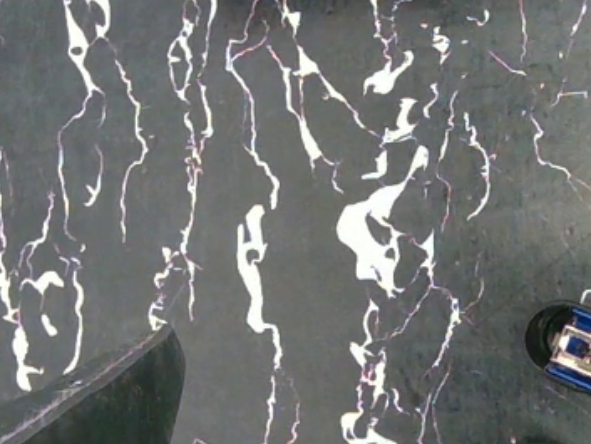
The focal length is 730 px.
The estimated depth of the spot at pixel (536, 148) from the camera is 10.1 inches.
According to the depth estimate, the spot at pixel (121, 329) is 13.2 inches from the camera.
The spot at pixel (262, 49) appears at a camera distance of 12.2 inches.
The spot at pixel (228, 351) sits 12.3 inches from the camera.
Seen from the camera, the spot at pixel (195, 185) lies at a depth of 12.6 inches.
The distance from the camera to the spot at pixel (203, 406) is 12.4 inches.
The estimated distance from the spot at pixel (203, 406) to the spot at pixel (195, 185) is 3.7 inches.
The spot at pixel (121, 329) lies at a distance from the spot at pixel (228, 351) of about 2.2 inches.
